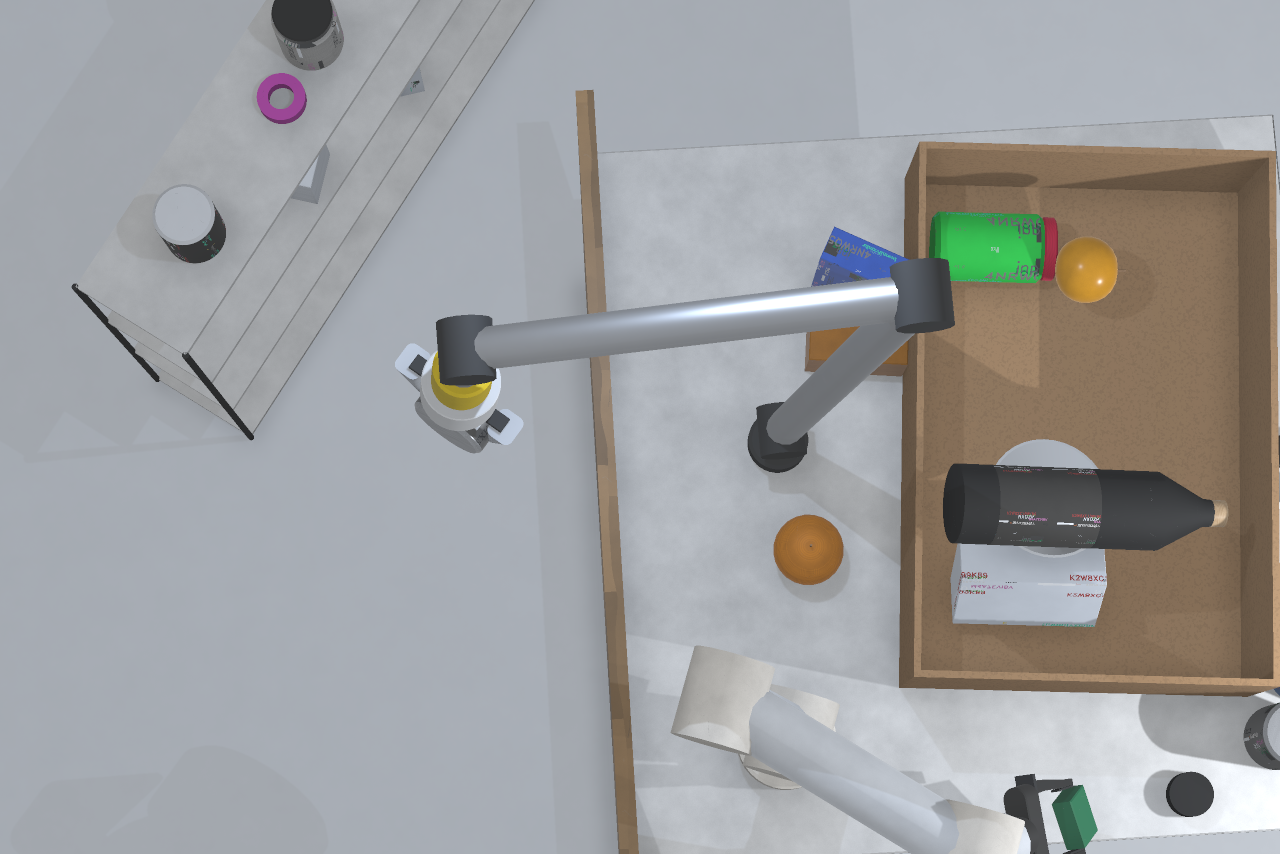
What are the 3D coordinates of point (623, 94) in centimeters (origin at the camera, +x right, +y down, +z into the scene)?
(-2.4, -48.5, 425.3)

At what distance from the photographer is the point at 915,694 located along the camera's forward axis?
10.969ft

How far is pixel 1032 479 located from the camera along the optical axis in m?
3.184

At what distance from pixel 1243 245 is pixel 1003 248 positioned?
0.291 meters

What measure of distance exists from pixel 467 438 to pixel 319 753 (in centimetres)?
123.2

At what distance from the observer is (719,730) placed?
295.8cm

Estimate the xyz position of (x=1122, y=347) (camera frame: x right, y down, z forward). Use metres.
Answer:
(0.563, -0.093, 3.406)

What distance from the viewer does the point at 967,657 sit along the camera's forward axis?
3.347 meters

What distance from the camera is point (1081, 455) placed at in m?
3.299

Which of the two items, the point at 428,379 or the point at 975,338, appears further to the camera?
the point at 975,338

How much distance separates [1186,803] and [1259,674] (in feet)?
0.573

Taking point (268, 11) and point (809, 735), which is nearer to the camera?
point (809, 735)

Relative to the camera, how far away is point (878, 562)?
336.7cm

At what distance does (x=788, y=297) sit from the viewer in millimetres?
2605

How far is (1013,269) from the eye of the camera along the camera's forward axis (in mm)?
3353

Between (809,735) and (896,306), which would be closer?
(896,306)

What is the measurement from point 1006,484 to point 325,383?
1325 mm
